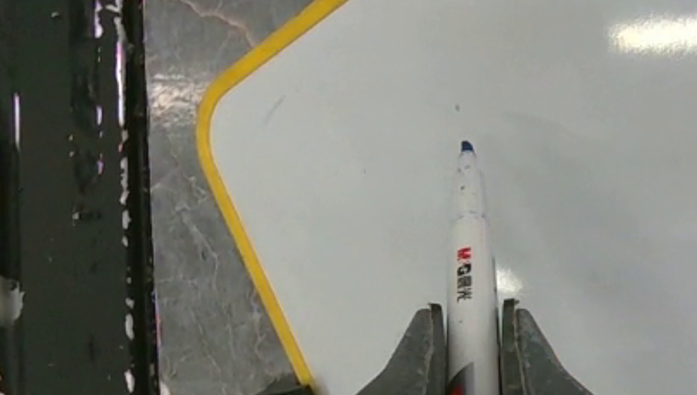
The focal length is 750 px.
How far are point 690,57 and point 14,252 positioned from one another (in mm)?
254

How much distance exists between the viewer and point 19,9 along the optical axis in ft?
1.04

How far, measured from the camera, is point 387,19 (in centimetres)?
22.6

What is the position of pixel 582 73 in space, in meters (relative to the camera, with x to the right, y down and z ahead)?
(0.062, -0.033, 0.191)

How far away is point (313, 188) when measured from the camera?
25.4cm

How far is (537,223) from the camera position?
0.21m

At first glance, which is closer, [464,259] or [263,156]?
[464,259]

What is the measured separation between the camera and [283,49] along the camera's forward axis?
253 millimetres

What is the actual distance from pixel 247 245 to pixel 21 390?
0.10 m

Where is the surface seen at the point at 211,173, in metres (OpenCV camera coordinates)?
(-0.047, -0.008, 0.281)

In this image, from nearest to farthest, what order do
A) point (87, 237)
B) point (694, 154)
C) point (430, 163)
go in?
point (694, 154), point (430, 163), point (87, 237)

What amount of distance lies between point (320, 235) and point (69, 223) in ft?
0.36

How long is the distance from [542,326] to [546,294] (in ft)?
0.03

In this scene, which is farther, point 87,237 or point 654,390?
point 87,237

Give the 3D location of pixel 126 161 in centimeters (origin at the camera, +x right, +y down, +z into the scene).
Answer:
(-8.4, -1.3, 31.1)

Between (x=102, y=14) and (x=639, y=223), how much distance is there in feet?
0.75

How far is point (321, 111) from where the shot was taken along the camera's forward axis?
0.25m

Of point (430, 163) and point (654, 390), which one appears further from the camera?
point (430, 163)

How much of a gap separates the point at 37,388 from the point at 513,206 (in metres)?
0.20

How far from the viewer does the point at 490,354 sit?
124 mm

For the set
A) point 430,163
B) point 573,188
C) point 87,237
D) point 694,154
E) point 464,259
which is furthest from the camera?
point 87,237

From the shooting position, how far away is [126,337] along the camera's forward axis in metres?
0.30

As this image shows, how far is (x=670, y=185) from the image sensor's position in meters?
0.18
